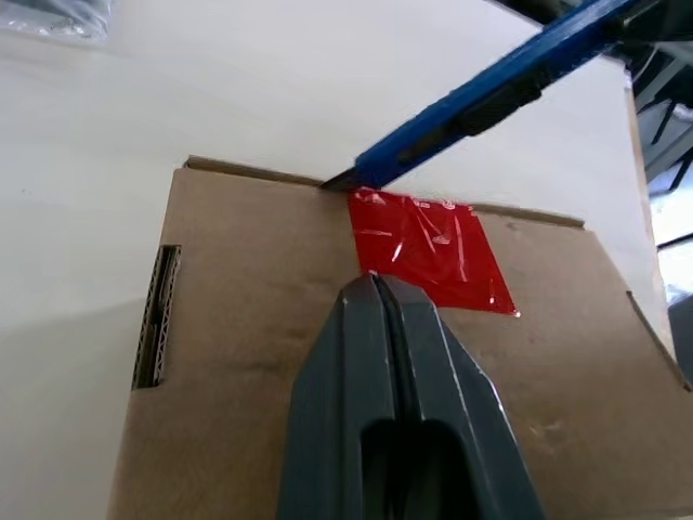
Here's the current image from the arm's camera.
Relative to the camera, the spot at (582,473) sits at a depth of 94mm.
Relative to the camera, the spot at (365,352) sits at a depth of 68mm.
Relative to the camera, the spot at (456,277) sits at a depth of 122mm.
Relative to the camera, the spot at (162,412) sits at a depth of 78mm.
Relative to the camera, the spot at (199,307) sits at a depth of 94mm.
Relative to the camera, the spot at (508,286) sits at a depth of 127mm.
